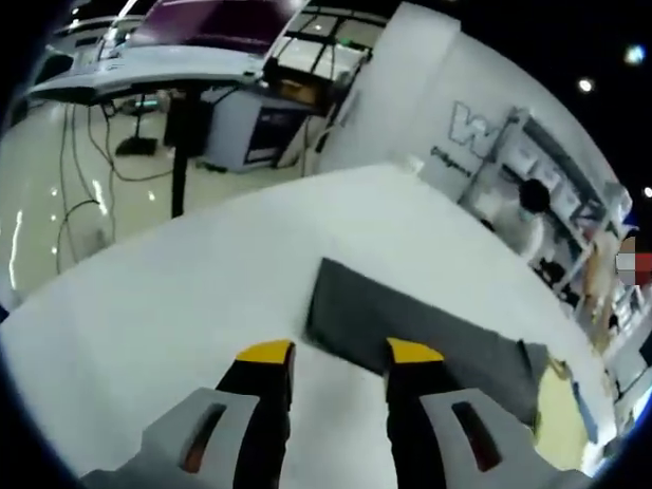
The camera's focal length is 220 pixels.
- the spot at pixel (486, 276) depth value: 377 mm.
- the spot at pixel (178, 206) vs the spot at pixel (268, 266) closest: The spot at pixel (268, 266).
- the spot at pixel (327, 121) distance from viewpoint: 2278 mm.
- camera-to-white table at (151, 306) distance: 107 mm.
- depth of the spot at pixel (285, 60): 2864 mm.
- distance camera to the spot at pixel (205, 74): 152 mm.
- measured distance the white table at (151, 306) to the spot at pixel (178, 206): 440 mm.
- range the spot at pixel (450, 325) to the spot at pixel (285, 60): 4280 mm.
